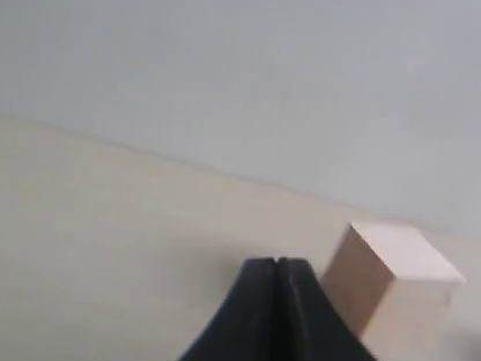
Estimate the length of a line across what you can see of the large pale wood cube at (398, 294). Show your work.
Actual size ≈ 11.0 cm
Opposite edges: (343, 237), (432, 328)
Apparent size = √((432 − 343)² + (328 − 237)²) = 127 px
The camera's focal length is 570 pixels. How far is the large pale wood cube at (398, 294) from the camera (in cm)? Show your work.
Depth = focal length × actual size / apparent size = 570 × 11.0 / 127 = 49.4 cm
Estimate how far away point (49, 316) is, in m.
0.399
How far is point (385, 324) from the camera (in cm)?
48.2
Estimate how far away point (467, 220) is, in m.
0.778
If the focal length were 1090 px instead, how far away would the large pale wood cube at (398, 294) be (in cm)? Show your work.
Depth = focal length × actual size / apparent size = 1090 × 11.0 / 127 = 94.4 cm
